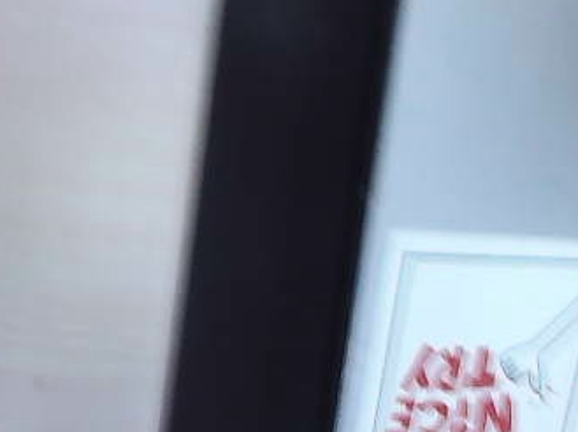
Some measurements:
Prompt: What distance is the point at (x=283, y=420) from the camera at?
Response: 303 millimeters

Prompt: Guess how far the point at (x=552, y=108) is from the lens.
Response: 271 millimeters

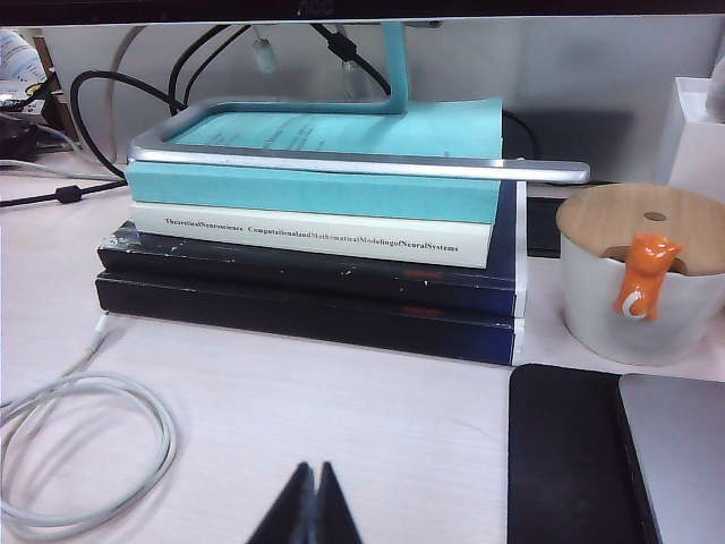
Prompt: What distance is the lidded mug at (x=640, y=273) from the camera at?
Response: 261 millimeters

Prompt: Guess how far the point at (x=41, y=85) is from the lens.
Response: 684 millimeters

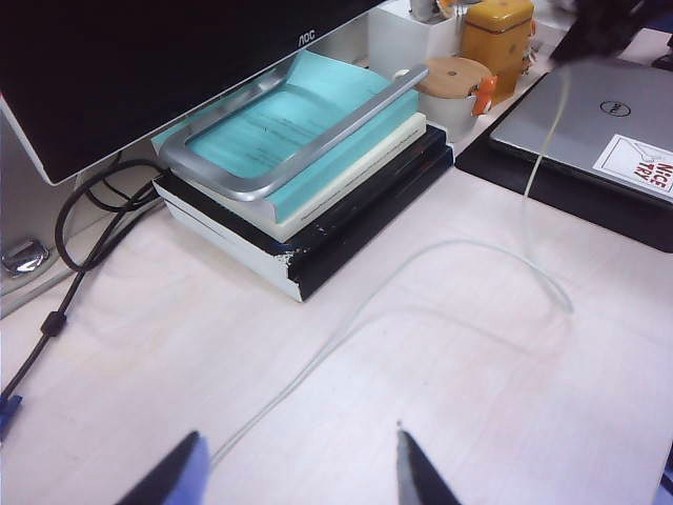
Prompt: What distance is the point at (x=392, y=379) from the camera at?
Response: 414 millimeters

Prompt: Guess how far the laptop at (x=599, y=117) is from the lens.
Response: 650 millimeters

